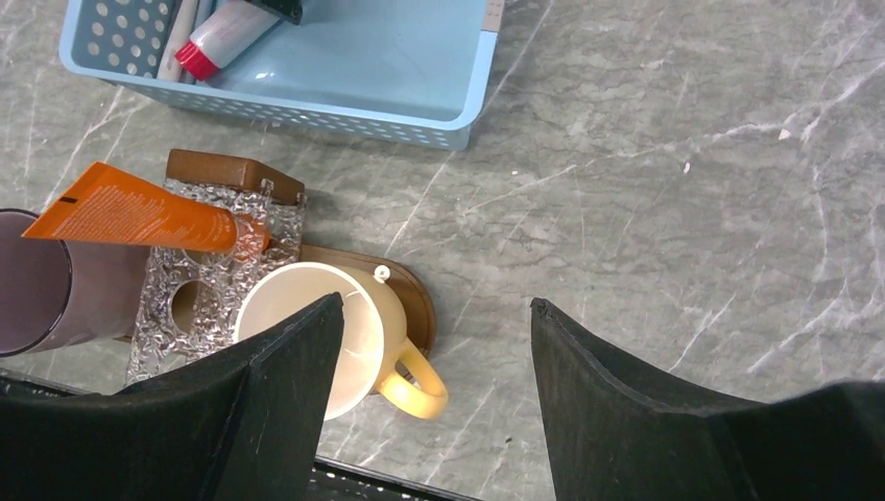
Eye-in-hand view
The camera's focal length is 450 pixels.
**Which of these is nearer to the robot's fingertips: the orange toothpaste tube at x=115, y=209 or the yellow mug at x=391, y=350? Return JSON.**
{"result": "yellow mug"}

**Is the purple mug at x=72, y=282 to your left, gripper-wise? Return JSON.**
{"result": true}

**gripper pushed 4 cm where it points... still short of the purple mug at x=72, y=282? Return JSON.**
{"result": true}

